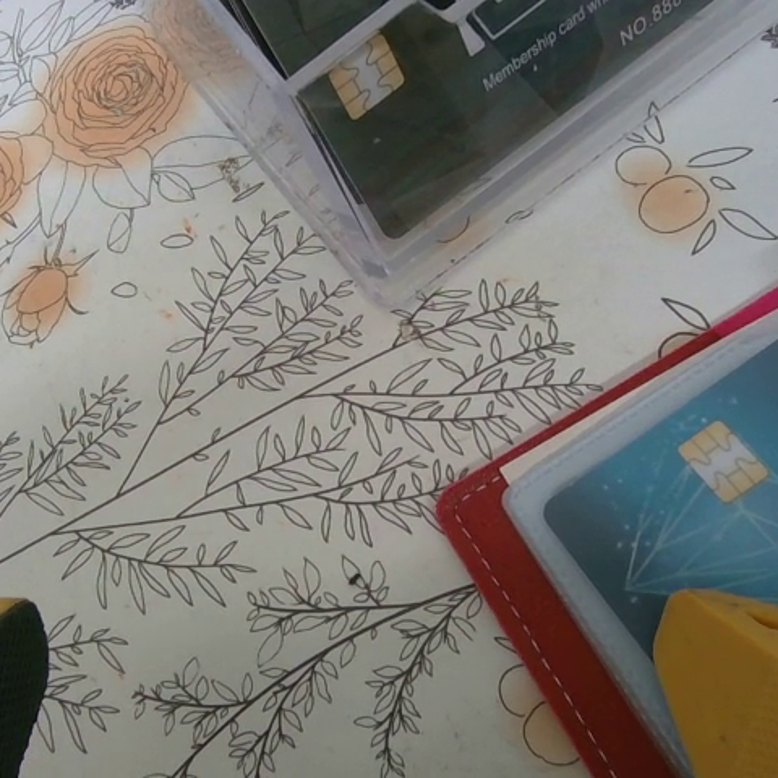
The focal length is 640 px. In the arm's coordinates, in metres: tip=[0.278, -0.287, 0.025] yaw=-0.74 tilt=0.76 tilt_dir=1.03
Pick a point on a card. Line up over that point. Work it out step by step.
Card: at (738, 495)
Going straight down, the gripper lands at: (371, 619)
Offset right in the picture ≈ 0.059 m
Offset up in the picture ≈ 0.019 m
Picture right, in the arm's axes = (cos(yaw), sin(yaw)) = (cos(-0.74), sin(-0.74)) = (0.738, -0.674)
Picture up, in the arm's axes = (-sin(yaw), cos(yaw)) = (0.674, 0.738)
Move = offset right * picture right + offset up * picture up = 0.059 * (0.738, -0.674) + 0.019 * (0.674, 0.738) = (0.056, -0.026) m
New position = tip + move = (0.278, -0.287) + (0.056, -0.026) = (0.334, -0.313) m
Length of the move = sqrt(0.056^2 + (-0.026)^2) = 0.062 m
Lined up to begin with (within 0.02 m)? 0.062 >= 0.02, so no
